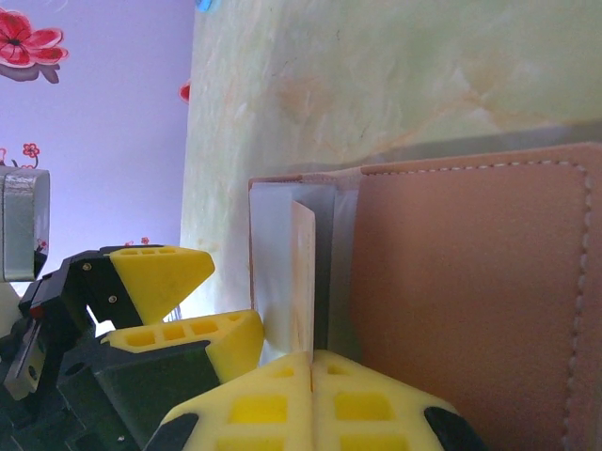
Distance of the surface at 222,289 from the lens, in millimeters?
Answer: About 285 millimeters.
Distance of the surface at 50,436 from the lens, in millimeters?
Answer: About 128 millimeters.
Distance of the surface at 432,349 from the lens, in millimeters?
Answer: About 79 millimeters.
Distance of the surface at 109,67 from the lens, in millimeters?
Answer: About 528 millimeters.
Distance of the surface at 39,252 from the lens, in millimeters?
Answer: About 146 millimeters.
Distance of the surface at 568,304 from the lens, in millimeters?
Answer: About 56 millimeters.
